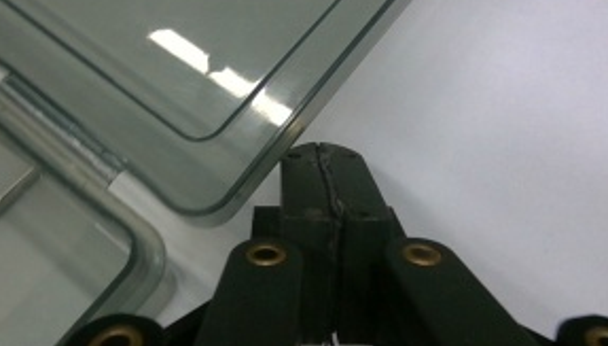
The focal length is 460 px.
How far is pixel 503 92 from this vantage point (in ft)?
0.43

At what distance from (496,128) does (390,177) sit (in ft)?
0.11

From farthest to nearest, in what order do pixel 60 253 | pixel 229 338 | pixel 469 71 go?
1. pixel 469 71
2. pixel 60 253
3. pixel 229 338

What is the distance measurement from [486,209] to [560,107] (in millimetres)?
39

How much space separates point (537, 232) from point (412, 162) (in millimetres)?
34

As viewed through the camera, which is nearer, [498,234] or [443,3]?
[498,234]

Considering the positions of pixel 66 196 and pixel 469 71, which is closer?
pixel 66 196

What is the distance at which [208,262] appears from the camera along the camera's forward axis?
0.349ft

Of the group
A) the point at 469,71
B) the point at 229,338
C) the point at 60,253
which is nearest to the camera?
the point at 229,338

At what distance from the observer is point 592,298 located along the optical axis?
11.1cm

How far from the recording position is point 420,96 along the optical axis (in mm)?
128

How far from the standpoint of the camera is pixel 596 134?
0.415ft

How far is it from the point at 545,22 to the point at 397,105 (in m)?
0.06

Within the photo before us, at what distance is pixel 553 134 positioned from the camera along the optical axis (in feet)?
0.41

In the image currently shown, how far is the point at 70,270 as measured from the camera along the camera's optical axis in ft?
0.34

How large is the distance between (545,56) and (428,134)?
4.5cm

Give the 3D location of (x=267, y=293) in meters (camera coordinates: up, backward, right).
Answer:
(-0.016, -0.062, -0.005)

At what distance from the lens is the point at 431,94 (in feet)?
0.42

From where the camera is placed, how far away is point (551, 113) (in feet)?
0.42

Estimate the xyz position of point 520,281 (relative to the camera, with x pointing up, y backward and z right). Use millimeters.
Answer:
(-25, -111, 50)

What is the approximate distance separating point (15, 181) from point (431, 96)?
111 millimetres

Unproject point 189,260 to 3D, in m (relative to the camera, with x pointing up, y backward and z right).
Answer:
(-0.020, -0.106, -0.026)
